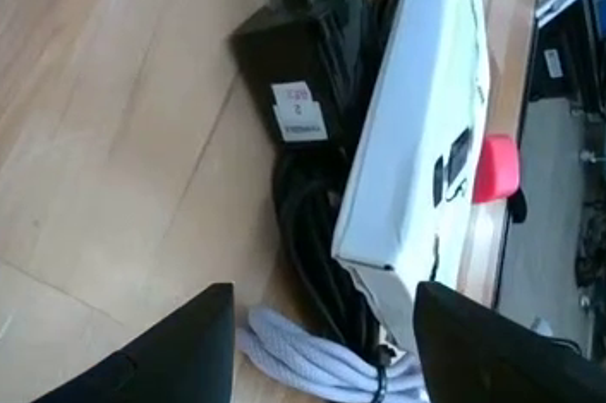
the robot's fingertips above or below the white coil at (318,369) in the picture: above
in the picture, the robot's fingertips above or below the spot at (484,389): above
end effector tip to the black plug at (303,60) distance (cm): 7.0
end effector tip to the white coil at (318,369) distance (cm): 4.7
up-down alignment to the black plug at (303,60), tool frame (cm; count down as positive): -4.2
